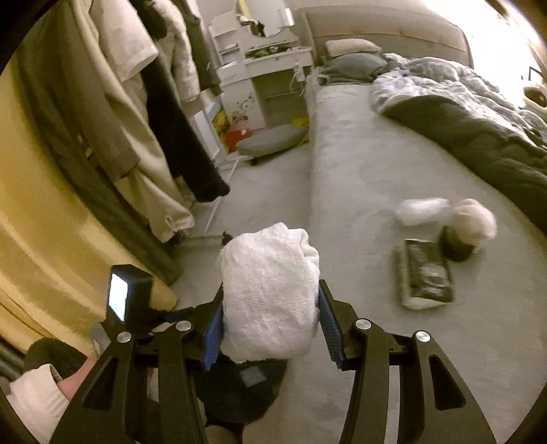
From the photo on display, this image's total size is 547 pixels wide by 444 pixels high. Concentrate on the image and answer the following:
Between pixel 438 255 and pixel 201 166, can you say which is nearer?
pixel 438 255

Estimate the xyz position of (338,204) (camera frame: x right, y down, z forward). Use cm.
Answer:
(9.4, -3.6, 29.2)

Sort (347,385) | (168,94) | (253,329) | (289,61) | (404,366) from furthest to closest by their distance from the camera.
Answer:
(289,61) > (168,94) > (347,385) > (253,329) > (404,366)

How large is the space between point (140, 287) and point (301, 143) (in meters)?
1.39

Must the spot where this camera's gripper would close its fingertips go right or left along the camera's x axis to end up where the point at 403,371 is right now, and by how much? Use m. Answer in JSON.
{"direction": "right", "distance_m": 0.049}

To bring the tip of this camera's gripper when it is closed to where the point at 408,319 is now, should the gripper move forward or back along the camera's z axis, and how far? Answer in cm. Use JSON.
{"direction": "forward", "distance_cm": 2.5}

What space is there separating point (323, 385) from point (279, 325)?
0.388 ft

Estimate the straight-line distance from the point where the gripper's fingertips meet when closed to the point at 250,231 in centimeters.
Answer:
79.4

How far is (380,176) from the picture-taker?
301mm

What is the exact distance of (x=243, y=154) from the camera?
1.32 meters

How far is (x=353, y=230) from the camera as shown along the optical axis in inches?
9.85

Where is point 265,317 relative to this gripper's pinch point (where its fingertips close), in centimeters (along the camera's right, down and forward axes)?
(-0.5, 0.3, -4.0)

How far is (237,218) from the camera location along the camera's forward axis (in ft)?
3.27

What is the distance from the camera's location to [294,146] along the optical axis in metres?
1.35

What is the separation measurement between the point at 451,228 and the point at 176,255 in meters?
1.02

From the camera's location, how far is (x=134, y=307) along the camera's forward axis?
0.17m

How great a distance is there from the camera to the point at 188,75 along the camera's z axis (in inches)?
27.14

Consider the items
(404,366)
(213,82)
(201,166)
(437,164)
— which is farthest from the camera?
(213,82)

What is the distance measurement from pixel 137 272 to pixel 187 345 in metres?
0.16

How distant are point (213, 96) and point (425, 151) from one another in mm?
979

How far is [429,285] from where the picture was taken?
0.490ft

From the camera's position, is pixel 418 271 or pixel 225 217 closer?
pixel 418 271

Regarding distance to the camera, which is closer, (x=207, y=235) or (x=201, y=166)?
(x=201, y=166)

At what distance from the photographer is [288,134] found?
4.328 ft

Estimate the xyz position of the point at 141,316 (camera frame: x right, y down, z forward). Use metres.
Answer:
(-0.136, 0.090, 0.172)

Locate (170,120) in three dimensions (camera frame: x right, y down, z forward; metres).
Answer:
(-0.283, -0.300, 0.466)

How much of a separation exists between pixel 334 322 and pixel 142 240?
2.463ft
